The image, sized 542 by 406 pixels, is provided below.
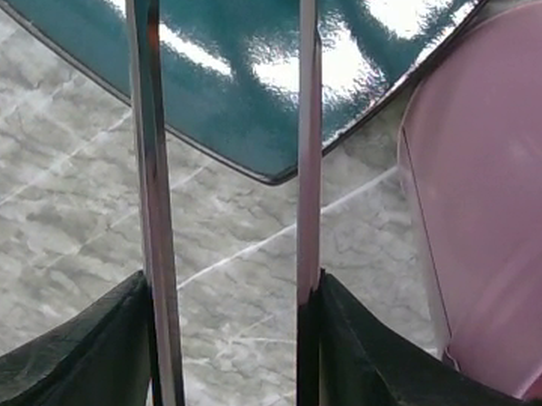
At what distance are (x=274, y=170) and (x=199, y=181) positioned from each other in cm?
4.4

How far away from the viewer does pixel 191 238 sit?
0.832 feet

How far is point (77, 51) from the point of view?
20.7 centimetres

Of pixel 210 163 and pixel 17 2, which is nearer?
pixel 17 2

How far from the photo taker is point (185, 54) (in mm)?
204

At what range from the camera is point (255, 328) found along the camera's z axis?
0.268 metres

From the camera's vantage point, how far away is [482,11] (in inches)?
7.96

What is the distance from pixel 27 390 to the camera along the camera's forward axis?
0.075 meters

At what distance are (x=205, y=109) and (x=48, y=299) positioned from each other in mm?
134

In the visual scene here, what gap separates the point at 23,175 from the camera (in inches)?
9.92

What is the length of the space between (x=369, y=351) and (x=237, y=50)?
13.4 centimetres

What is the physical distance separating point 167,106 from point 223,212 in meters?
0.056

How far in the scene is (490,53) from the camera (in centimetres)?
17.6

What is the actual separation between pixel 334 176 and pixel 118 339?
0.142 m

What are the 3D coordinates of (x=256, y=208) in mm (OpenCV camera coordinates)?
(-6, 2, 244)

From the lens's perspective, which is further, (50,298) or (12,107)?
(50,298)

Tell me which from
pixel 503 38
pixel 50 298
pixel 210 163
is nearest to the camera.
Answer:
pixel 503 38

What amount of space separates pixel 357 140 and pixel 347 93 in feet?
0.100

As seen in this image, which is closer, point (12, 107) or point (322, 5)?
point (322, 5)

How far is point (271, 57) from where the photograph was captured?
0.200 metres

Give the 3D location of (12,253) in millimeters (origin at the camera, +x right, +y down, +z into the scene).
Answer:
(-120, 23, 269)

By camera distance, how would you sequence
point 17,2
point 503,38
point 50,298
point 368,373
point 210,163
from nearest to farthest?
point 368,373 → point 503,38 → point 17,2 → point 210,163 → point 50,298

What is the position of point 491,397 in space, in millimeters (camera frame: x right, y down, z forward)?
(27, 24, 73)
